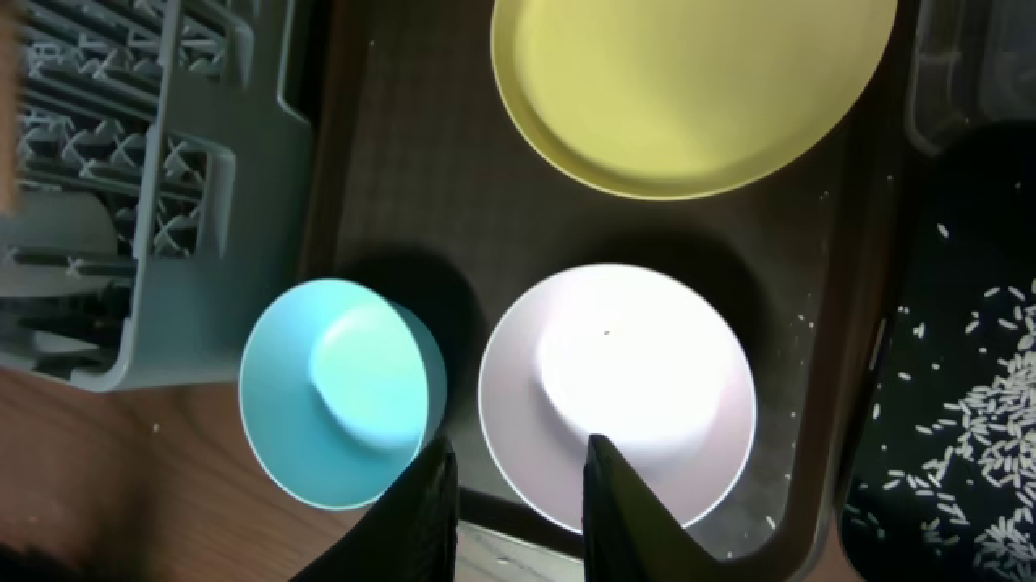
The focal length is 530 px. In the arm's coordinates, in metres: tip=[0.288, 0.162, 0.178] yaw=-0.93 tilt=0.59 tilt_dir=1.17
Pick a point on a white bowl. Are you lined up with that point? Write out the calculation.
White bowl: at (617, 362)
Where the gripper would land: (630, 380)
Error right in the picture ≈ -0.006 m
Error up in the picture ≈ 0.008 m
Picture right, in the arm's axes = (cos(yaw), sin(yaw)) = (cos(-0.93), sin(-0.93)) = (0.598, -0.802)
Picture up, in the arm's axes = (-sin(yaw), cos(yaw)) = (0.802, 0.598)
Move = error right × picture right + error up × picture up = -0.006 × (0.598, -0.802) + 0.008 × (0.802, 0.598) = (0.003, 0.010) m
New position = tip + move = (0.288, 0.162) + (0.003, 0.010) = (0.291, 0.172) m
Distance to move = √(0.003² + 0.010²) = 0.010 m
Lined up (within 0.02 m)? 0.010 < 0.02, so yes
